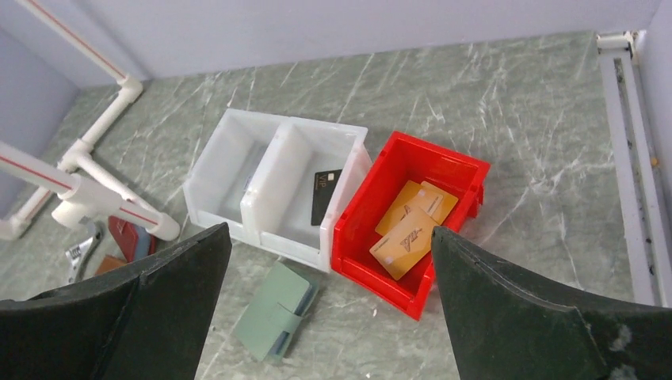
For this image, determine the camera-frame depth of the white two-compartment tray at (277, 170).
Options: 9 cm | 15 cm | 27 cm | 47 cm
47 cm
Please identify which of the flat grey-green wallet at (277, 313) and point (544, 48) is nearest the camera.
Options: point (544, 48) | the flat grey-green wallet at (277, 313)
the flat grey-green wallet at (277, 313)
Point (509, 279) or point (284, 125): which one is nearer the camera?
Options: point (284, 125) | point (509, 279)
point (509, 279)
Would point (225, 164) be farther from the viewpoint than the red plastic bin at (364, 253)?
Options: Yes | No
Yes
